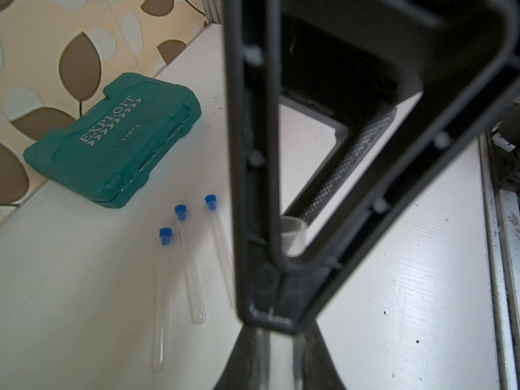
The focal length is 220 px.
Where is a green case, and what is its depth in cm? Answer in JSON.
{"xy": [112, 142], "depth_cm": 35.7}
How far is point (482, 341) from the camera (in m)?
0.243
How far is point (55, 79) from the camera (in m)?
0.400
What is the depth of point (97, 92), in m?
0.467
